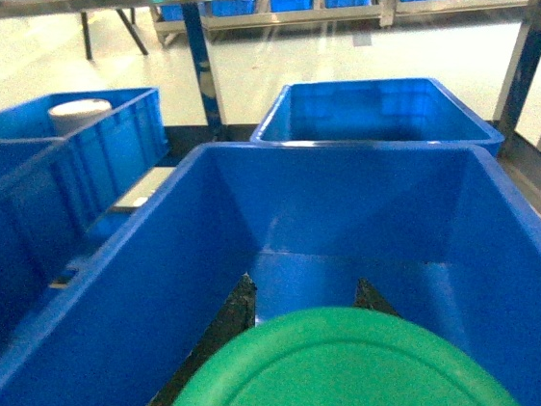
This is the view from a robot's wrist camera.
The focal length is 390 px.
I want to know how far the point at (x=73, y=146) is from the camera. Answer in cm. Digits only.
62
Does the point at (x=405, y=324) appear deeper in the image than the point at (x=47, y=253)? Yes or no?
no
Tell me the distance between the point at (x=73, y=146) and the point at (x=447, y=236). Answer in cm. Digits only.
58
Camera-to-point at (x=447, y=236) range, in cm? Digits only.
50
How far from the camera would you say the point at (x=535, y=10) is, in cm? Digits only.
71
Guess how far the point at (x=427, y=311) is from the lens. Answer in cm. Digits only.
46
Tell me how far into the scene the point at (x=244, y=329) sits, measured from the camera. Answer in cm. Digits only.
9
